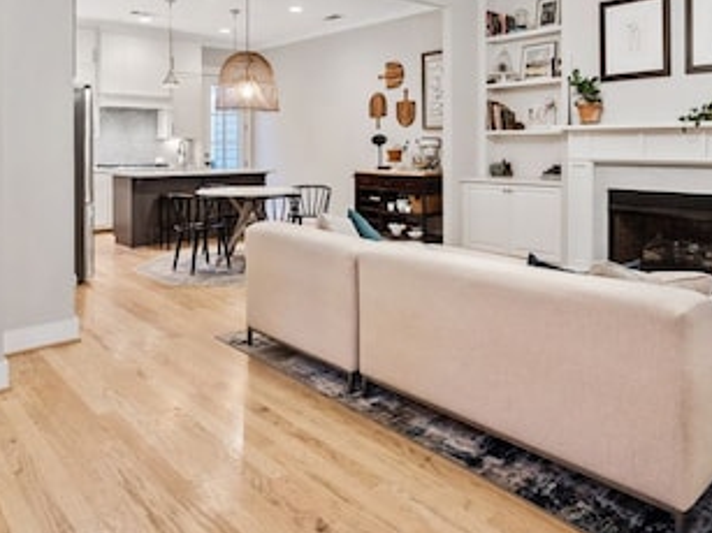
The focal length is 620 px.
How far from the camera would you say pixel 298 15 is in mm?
7605

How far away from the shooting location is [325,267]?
3.16 m

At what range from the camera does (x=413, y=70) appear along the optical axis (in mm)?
7301

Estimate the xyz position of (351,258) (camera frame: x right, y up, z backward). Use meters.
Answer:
(-0.01, 0.06, -3.00)

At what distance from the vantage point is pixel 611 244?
16.5ft

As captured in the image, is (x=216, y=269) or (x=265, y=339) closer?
(x=265, y=339)

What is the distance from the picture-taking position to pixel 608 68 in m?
4.81

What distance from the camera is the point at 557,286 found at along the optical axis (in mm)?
2083

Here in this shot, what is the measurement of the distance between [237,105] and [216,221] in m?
1.31

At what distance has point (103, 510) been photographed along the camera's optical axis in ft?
7.37

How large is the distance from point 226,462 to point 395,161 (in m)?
5.50

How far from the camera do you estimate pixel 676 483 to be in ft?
6.26

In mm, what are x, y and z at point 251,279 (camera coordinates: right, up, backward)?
(-596, -48, -3744)

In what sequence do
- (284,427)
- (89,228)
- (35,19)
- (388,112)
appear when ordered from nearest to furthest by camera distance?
(284,427), (35,19), (89,228), (388,112)

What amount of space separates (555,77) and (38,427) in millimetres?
4755

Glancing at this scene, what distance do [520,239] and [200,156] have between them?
5282 mm

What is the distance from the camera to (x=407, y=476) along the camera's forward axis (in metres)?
2.39

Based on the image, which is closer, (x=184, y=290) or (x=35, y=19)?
(x=35, y=19)

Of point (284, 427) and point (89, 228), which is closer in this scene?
point (284, 427)

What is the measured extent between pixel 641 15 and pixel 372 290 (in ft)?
11.2

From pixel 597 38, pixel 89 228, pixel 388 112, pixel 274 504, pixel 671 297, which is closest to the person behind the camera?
pixel 671 297

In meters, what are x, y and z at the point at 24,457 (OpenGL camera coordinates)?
(-1.25, -0.70, -2.61)

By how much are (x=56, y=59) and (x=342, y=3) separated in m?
4.16
